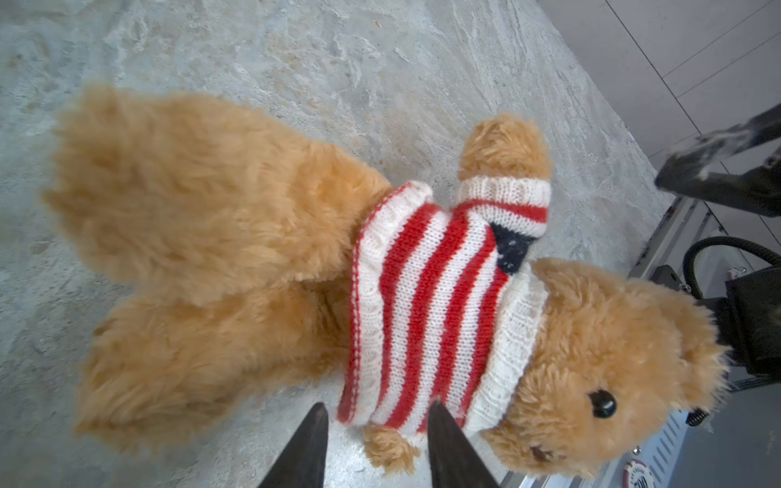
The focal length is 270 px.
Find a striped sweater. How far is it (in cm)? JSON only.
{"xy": [448, 293], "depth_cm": 12.5}
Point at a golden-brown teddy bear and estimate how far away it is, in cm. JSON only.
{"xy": [299, 271], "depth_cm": 11.3}
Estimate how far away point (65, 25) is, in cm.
19.8
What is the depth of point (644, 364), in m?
0.124
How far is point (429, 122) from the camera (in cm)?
29.8
